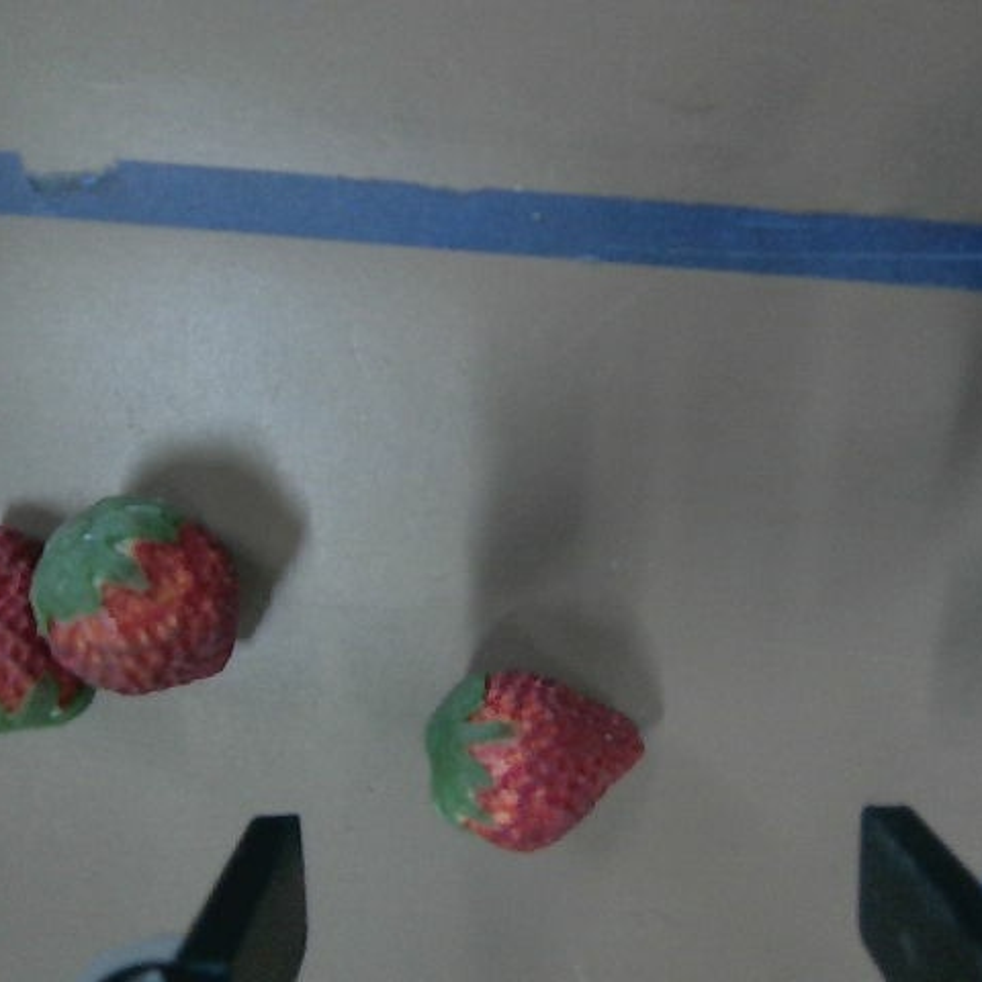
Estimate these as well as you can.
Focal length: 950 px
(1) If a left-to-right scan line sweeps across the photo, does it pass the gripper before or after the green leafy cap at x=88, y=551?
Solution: after
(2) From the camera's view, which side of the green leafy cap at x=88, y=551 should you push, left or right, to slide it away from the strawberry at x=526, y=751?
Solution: right
